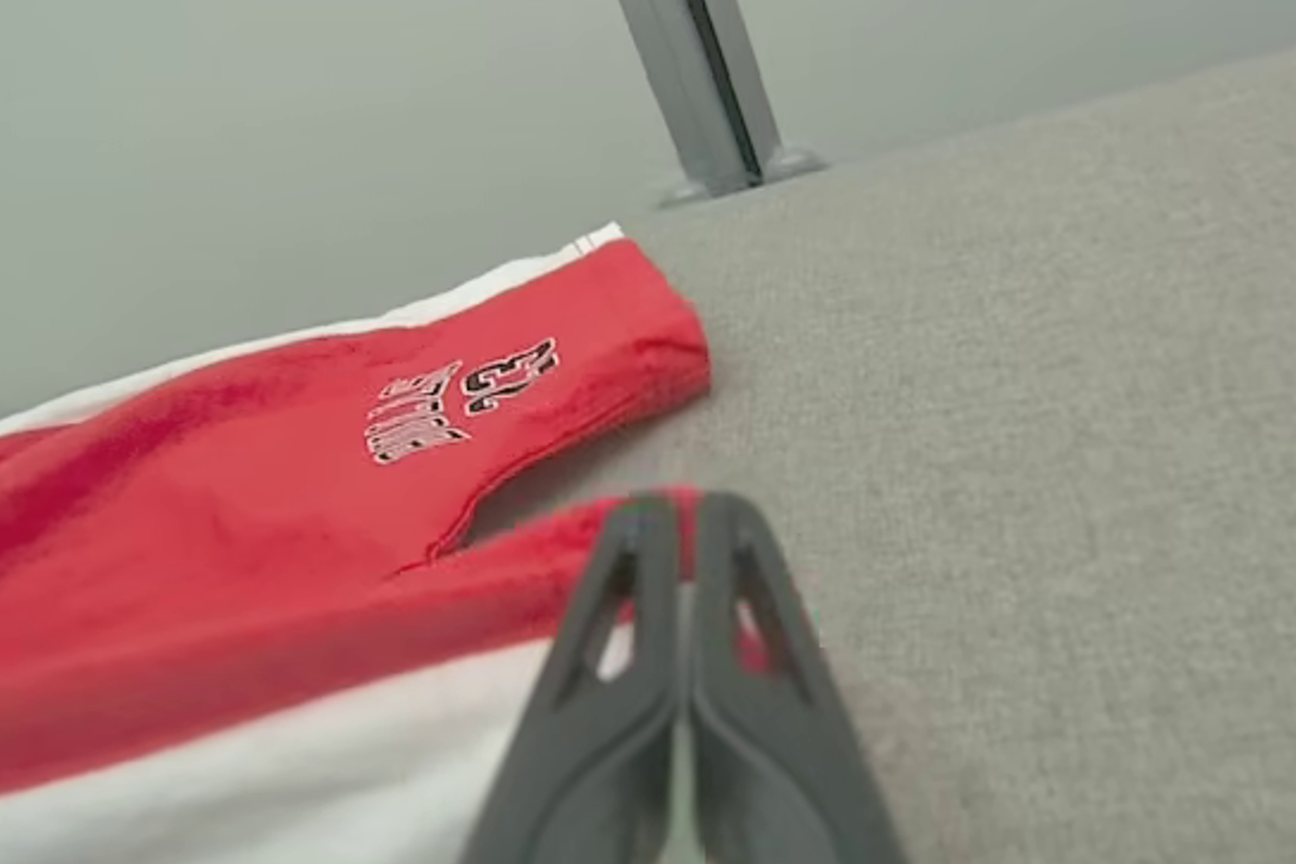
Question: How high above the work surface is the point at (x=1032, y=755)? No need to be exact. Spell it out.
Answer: Zero millimetres.

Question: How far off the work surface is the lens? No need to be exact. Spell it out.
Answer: One hundred seventy-nine millimetres.

